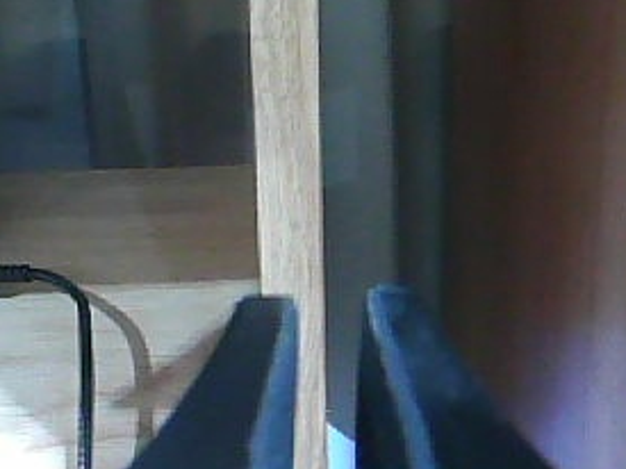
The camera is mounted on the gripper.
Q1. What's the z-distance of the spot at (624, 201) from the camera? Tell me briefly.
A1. Roughly 18.9 in from the viewpoint.

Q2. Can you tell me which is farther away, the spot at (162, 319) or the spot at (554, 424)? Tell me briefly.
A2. Farther: the spot at (554, 424)

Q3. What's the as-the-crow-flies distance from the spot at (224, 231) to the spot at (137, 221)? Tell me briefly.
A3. Somewhere around 1.8 in.

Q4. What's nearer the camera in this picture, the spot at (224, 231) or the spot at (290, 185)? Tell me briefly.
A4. Should be the spot at (290, 185).

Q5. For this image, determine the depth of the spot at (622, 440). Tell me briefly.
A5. About 21.0 in.

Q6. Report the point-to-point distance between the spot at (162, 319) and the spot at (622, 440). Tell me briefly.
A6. 8.6 in or so.

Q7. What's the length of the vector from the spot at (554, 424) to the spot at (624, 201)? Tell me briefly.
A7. About 7.3 in apart.

